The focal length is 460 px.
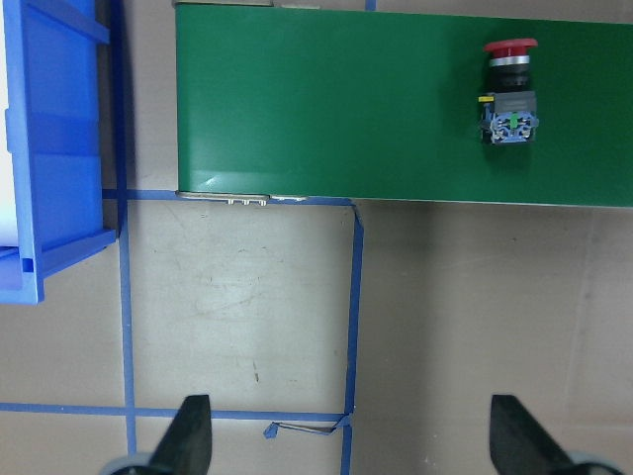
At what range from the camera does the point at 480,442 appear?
0.512m

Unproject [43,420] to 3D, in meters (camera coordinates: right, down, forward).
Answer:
(-0.305, 0.200, 0.504)

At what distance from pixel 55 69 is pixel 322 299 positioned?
313 mm

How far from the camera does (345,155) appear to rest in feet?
1.272

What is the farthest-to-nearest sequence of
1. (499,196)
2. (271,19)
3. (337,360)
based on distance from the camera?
(337,360), (499,196), (271,19)

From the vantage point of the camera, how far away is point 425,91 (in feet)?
1.248

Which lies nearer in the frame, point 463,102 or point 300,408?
point 463,102

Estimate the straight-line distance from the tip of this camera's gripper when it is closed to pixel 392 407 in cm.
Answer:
37.2

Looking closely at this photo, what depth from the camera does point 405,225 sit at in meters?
0.468

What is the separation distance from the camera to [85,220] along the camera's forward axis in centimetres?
42.6

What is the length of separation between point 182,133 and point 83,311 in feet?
0.766

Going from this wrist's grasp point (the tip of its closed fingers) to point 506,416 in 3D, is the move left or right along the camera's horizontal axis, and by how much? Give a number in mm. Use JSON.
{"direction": "right", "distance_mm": 42}

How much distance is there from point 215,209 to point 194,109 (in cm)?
11.4

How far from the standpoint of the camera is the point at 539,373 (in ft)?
1.634

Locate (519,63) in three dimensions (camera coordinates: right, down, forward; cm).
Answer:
(15.7, -13.8, 35.9)

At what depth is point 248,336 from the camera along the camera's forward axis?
0.488 metres

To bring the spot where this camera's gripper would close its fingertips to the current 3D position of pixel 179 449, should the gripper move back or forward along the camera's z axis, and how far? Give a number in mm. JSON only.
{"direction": "back", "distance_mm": 47}

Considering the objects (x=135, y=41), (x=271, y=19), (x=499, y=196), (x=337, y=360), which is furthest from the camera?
(x=337, y=360)

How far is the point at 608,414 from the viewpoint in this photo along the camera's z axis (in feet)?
1.664

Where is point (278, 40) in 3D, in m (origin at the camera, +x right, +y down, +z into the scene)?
(-0.033, -0.161, 0.371)

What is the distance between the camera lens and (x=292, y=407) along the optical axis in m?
0.503

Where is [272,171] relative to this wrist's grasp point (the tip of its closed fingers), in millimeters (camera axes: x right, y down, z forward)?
(-52, -115, 229)

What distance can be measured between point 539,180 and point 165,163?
1.139 feet

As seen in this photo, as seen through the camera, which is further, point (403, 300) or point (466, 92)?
point (403, 300)

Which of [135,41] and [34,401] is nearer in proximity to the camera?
[135,41]

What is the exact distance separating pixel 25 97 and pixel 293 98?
19.3 cm
